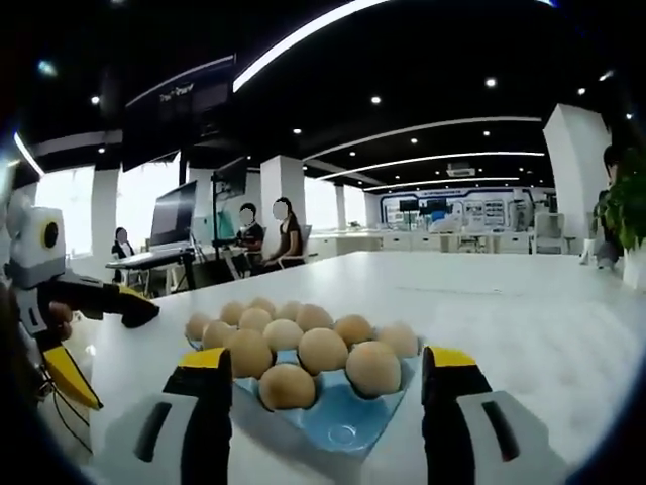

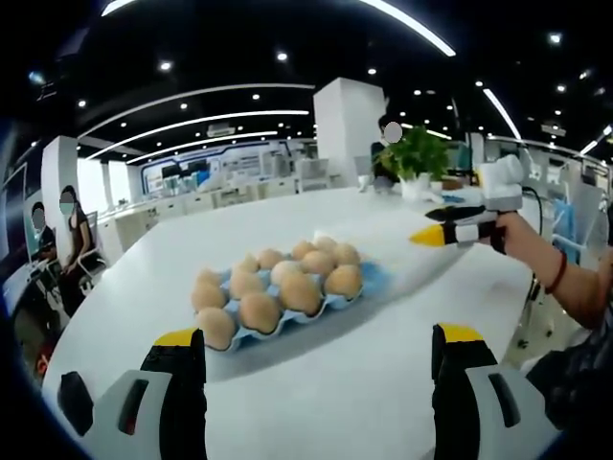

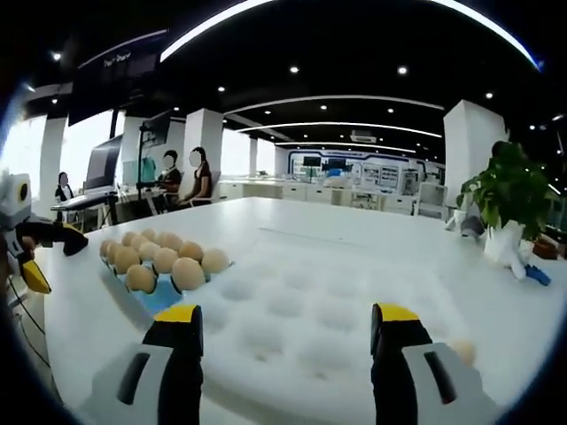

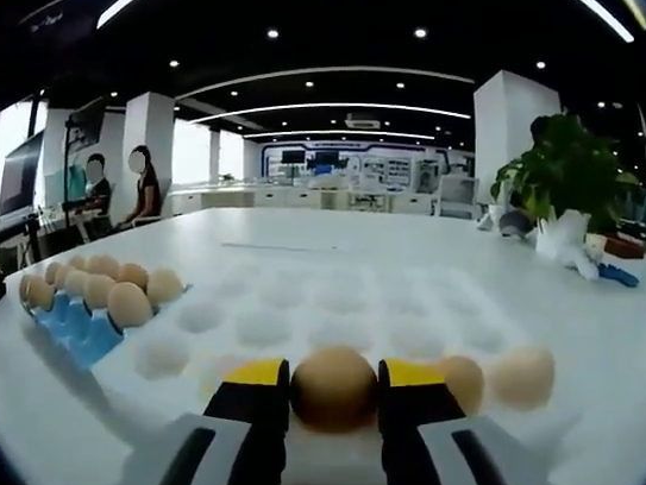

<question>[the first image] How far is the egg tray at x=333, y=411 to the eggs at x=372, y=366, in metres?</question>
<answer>0.04 m</answer>
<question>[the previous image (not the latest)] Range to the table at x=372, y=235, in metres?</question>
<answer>0.53 m</answer>
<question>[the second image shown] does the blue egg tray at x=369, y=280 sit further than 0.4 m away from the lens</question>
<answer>no</answer>
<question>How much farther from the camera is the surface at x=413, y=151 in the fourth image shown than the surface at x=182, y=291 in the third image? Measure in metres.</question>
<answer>5.52 m</answer>
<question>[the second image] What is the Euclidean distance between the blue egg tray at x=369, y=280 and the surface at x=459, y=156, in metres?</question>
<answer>2.13 m</answer>
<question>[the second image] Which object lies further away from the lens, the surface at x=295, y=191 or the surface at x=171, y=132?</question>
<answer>the surface at x=171, y=132</answer>
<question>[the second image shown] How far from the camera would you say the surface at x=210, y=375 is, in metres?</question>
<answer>0.14 m</answer>
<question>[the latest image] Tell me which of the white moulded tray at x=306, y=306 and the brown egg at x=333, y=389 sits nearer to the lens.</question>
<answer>the brown egg</answer>
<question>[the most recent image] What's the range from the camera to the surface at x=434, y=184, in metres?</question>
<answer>3.26 m</answer>
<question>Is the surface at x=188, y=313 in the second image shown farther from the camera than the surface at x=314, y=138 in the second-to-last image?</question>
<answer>no</answer>
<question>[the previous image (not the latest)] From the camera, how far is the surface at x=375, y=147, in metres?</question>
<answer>5.60 m</answer>
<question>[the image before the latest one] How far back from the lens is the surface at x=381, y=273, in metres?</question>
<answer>0.24 m</answer>
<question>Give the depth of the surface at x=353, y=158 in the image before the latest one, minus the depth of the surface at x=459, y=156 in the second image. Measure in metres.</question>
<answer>4.30 m</answer>
